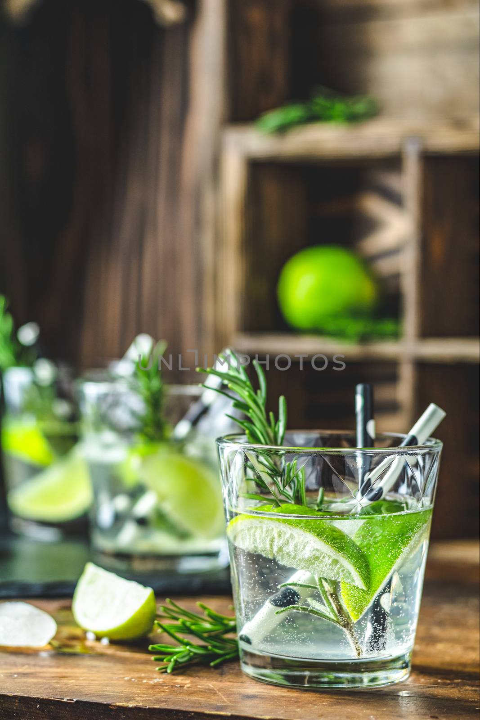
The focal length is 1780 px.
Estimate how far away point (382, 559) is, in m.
0.649
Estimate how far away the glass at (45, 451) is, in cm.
95.8
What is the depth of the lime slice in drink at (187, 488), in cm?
83.3
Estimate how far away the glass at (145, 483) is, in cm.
84.5
